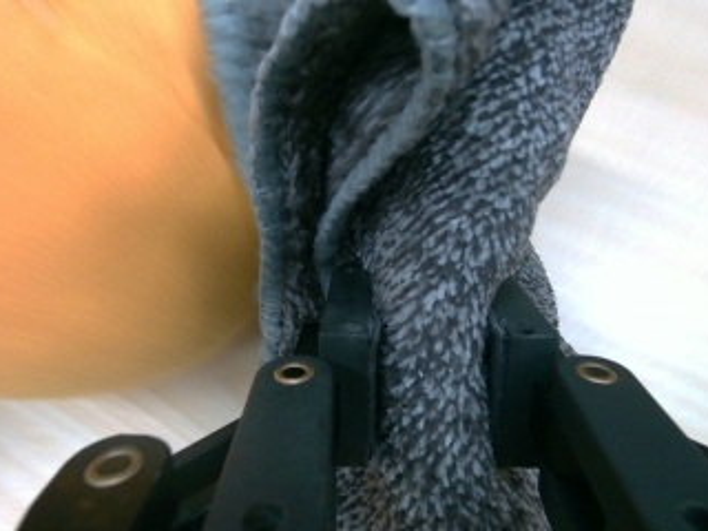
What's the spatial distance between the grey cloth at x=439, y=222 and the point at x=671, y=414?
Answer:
112 mm
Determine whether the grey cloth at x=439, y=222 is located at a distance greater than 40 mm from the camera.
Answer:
Yes
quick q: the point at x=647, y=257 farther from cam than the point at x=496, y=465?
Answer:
Yes
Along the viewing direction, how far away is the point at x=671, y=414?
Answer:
135 mm
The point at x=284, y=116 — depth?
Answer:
79 mm
